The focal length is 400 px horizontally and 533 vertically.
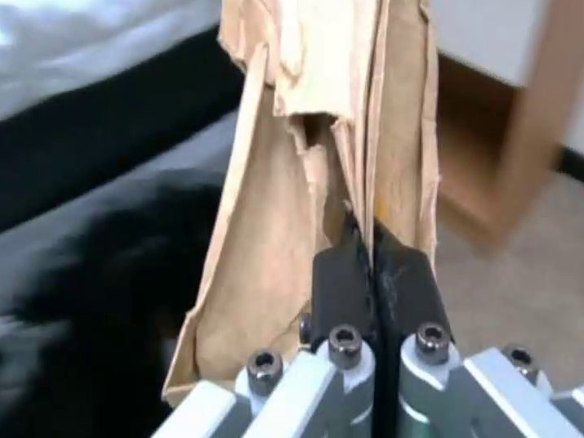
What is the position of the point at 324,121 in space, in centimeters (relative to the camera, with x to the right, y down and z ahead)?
(1.2, -2.7, 14.6)

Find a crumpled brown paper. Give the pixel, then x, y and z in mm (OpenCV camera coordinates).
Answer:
(326, 150), at (13, -19, 147)

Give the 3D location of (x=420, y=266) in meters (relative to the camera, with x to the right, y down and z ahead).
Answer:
(0.039, 0.011, 0.116)

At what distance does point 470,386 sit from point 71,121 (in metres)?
0.633

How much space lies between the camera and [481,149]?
2.758ft

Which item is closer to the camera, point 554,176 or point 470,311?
point 470,311

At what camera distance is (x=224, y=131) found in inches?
29.12

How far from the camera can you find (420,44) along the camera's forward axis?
154mm

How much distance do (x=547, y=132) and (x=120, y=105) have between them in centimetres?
76.2

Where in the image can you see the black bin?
(97, 314)

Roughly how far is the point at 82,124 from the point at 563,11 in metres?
0.713

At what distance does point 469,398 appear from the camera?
0.076 meters

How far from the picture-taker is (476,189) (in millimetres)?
772

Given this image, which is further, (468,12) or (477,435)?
(468,12)

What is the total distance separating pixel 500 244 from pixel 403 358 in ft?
2.581

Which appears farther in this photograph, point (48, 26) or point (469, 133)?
point (469, 133)

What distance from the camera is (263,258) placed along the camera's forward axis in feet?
0.506

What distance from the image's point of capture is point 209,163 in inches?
28.21

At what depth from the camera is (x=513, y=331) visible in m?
0.654
